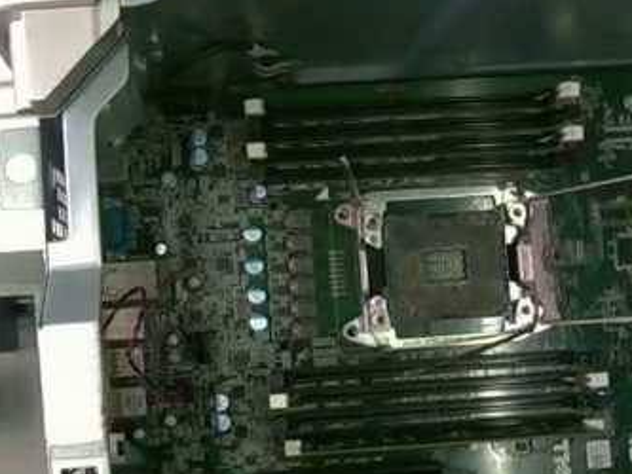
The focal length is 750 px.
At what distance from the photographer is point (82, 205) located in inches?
8.48

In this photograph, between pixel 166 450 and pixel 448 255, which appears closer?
pixel 166 450

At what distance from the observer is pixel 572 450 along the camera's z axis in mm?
373

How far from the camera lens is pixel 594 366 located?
0.377 metres

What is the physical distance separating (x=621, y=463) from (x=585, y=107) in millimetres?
174

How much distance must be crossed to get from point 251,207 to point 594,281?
17.1 cm

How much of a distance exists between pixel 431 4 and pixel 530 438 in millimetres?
206

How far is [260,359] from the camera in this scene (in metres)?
0.353

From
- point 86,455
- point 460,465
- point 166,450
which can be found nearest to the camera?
point 86,455

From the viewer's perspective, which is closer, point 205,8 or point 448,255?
point 205,8

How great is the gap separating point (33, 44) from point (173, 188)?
0.153m

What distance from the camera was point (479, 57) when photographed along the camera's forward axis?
0.363 m

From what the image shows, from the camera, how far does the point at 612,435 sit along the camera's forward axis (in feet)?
1.237

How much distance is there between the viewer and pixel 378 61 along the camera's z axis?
1.176ft

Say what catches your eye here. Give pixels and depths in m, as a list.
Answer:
- motherboard socket (435,268): 0.370 m

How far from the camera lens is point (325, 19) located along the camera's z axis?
0.290m

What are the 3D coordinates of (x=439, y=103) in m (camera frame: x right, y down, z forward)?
(0.058, -0.064, 0.380)

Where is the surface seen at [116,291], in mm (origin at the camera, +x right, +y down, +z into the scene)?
(-86, 23, 317)
